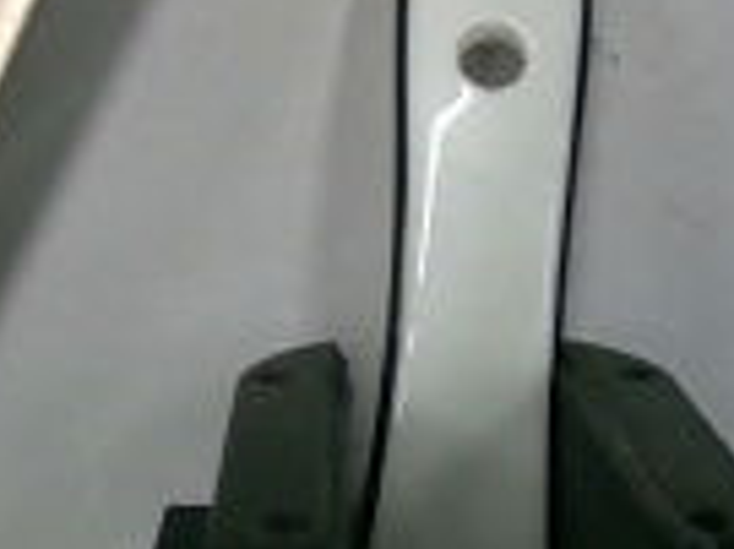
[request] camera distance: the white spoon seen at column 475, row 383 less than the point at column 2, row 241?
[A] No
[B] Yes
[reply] B
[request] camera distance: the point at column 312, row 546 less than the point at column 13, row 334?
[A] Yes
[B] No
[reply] A
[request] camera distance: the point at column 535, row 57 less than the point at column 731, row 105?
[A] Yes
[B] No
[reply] A
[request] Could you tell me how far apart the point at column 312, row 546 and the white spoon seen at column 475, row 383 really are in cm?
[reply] 2.4 centimetres
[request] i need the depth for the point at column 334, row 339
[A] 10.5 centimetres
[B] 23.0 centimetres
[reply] A
